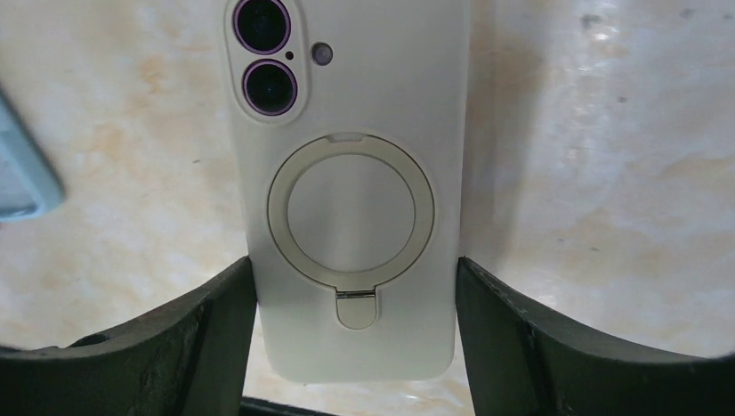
The spot at pixel (x=496, y=353) has a depth from the camera of ten centimetres.
Measured from the camera, the spot at pixel (x=351, y=70) is eleven centimetres away.
The distance from the camera to the spot at pixel (x=127, y=162) is eighteen centimetres.
In the comparison between the spot at pixel (x=60, y=174) and the spot at pixel (x=338, y=317), the closer to the camera is the spot at pixel (x=338, y=317).
